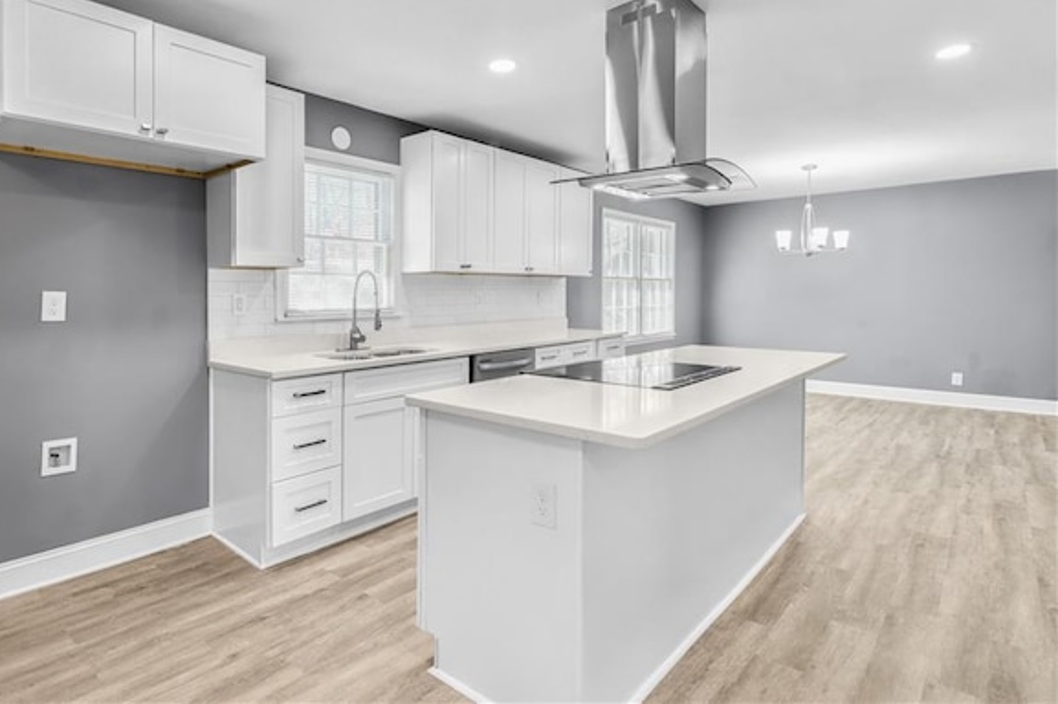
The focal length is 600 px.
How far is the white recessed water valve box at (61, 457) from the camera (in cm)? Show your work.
Endpoints: (59, 439), (59, 474)
Physical span ≈ 15.5 cm
Span in the image = 474 − 439 = 35 px
Depth = focal length × physical span / span in the image = 600 × 15.5 / 35 = 265.7 cm
